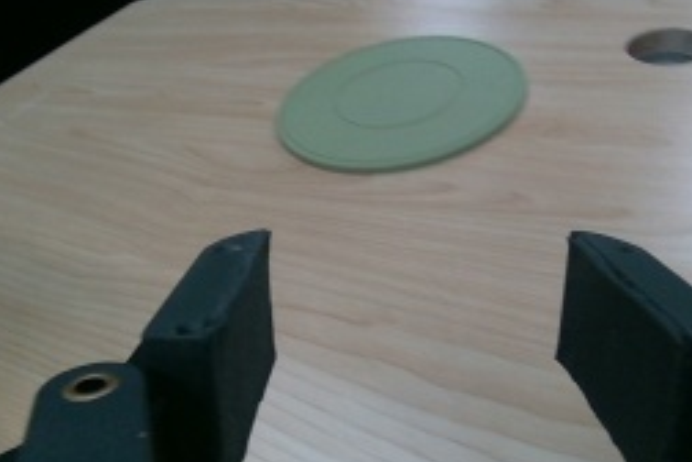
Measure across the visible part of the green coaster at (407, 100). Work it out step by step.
Physical size ~ 15.8 cm
Edge pixels: (279, 134), (524, 73)
Apparent size = sqrt((524 - 279)**2 + (134 - 73)**2) = 252 px
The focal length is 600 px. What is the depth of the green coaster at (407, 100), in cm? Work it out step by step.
Depth = focal length * physical size / apparent size = 600 * 15.8 / 252 = 37.6 cm
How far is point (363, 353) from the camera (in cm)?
24.3
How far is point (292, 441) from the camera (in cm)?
22.0
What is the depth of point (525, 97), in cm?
35.7
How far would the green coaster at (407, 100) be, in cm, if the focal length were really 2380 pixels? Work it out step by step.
Depth = focal length * physical size / apparent size = 2380 * 15.8 / 252 = 149.2 cm
